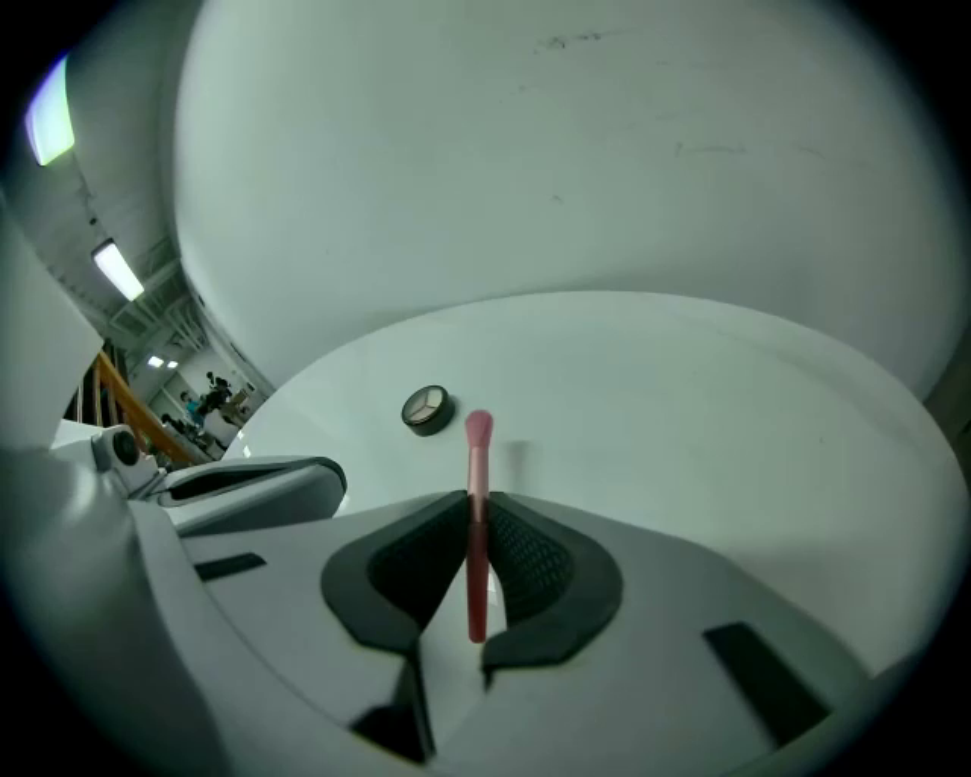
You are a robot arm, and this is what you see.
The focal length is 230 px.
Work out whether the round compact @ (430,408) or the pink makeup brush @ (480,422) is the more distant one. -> round compact
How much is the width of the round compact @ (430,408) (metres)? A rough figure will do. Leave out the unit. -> 0.05
